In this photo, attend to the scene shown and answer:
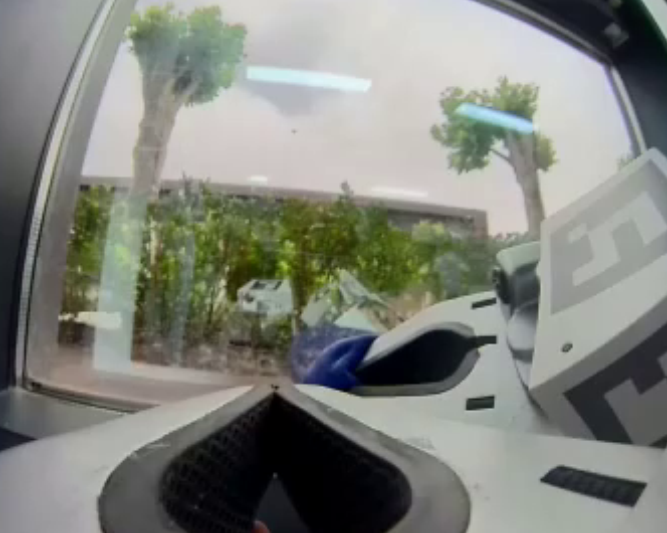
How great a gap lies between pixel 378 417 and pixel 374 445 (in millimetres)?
15

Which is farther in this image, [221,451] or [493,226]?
[493,226]

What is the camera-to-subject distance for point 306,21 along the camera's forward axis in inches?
12.52

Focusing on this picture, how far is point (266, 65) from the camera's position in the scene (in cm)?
30.1

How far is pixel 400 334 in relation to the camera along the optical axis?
0.18m

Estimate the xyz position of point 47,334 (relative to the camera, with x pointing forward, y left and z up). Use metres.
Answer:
(0.190, 0.243, -0.067)

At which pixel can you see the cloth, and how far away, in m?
(328, 357), 0.186 m

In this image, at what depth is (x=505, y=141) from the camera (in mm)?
371

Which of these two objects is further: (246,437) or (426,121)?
(426,121)

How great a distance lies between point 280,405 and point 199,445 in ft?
0.12

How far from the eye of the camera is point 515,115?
379 mm

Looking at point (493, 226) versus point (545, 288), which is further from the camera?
point (493, 226)

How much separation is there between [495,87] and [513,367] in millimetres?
417

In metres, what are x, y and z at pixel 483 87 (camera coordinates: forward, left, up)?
(0.370, -0.216, 0.240)

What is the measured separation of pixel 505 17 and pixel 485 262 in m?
0.42

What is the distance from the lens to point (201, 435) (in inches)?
2.74

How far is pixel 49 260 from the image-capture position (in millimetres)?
196

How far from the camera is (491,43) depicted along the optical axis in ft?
1.25
